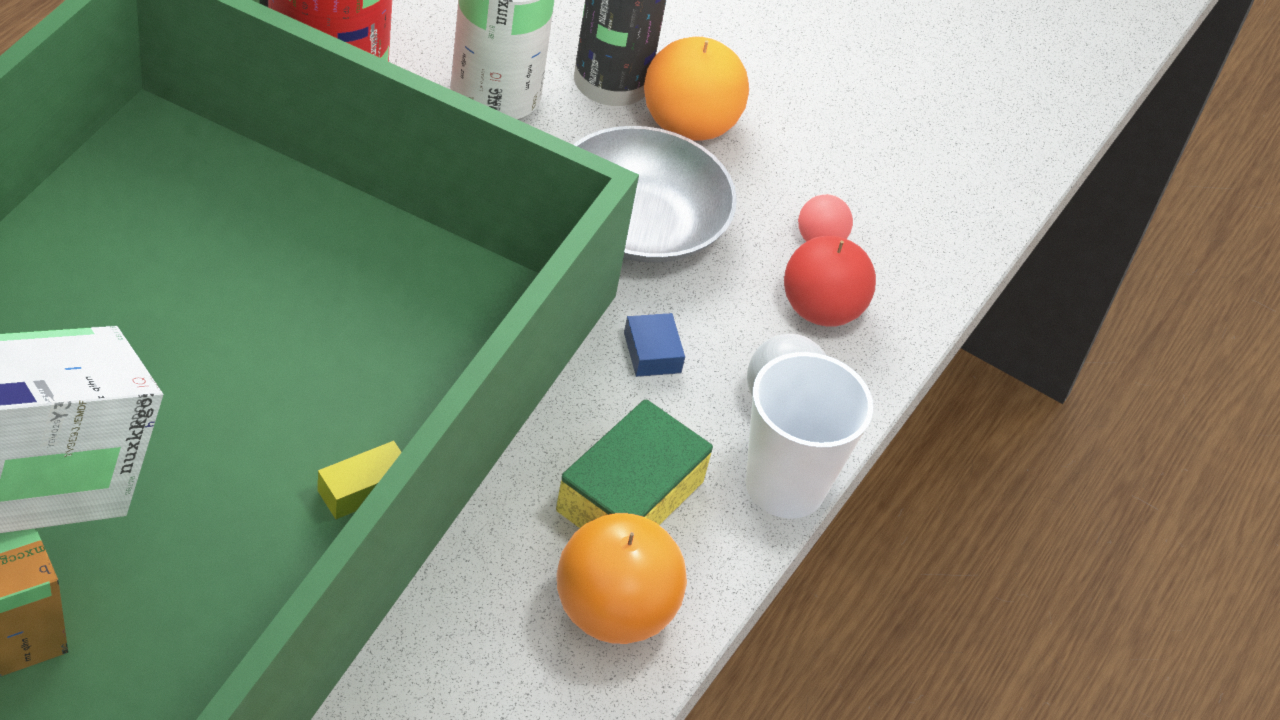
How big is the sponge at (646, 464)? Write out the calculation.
Real size ≈ 9.5 cm
Edge pixels: (580, 527), (686, 427)
Apparent size = sqrt((686 - 580)^2 + (527 - 427)^2) = 146 px
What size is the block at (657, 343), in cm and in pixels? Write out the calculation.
Real size ≈ 3.6 cm
Edge pixels: (628, 346), (680, 342)
Apparent size = sqrt((680 - 628)^2 + (346 - 342)^2) = 52 px
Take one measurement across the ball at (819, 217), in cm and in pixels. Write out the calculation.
Real size ≈ 3.8 cm
Edge pixels: (798, 219), (851, 215)
Apparent size = sqrt((851 - 798)^2 + (219 - 215)^2) = 53 px
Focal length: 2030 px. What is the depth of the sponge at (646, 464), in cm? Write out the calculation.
Distance from the camera = focal length * real size / apparent size = 2030 * 9.5 / 146 = 132.1 cm
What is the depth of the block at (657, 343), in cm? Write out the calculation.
Distance from the camera = focal length * real size / apparent size = 2030 * 3.6 / 52 = 140.5 cm
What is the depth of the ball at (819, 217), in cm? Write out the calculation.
Distance from the camera = focal length * real size / apparent size = 2030 * 3.8 / 53 = 145.5 cm
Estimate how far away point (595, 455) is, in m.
1.279
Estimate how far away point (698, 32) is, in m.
1.621
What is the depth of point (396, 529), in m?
1.166
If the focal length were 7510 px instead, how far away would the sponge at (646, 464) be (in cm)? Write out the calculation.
Distance from the camera = focal length * real size / apparent size = 7510 * 9.5 / 146 = 488.7 cm
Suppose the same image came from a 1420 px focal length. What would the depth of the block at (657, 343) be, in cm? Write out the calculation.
Distance from the camera = focal length * real size / apparent size = 1420 * 3.6 / 52 = 98.3 cm
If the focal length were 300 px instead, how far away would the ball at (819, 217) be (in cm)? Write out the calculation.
Distance from the camera = focal length * real size / apparent size = 300 * 3.8 / 53 = 21.5 cm
